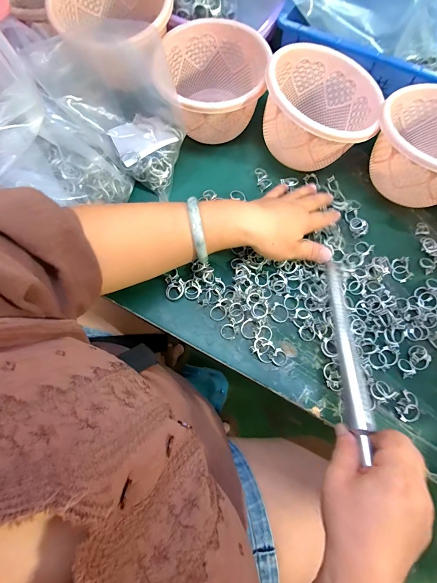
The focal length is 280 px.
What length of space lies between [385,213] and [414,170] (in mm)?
74

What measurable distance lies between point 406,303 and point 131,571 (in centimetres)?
35.9

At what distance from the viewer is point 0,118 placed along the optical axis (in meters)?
0.292

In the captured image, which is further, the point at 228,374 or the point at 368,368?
the point at 228,374

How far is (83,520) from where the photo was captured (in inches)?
4.40

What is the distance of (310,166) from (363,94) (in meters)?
0.113

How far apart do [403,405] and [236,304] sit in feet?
0.680

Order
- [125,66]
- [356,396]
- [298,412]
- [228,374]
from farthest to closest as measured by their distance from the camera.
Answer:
1. [228,374]
2. [298,412]
3. [125,66]
4. [356,396]

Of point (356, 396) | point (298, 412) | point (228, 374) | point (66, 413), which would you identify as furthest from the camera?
point (228, 374)

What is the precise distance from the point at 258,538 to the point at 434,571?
0.952m

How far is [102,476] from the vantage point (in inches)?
5.19

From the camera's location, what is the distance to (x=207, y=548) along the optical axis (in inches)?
6.53

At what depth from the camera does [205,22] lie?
37.6 centimetres

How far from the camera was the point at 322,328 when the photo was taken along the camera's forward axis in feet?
1.082

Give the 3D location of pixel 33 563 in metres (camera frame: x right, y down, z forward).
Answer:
(-0.078, 0.115, 0.121)

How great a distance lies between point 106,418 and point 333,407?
242 millimetres

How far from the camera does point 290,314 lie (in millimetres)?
336

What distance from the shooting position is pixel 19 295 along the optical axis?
7.44 inches

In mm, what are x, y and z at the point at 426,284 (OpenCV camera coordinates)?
(258, -8, 353)

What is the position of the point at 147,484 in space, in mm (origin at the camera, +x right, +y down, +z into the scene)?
(-39, 108, 159)

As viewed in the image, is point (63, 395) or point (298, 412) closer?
point (63, 395)

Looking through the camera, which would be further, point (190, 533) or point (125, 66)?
point (125, 66)

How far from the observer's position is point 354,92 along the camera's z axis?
379 millimetres
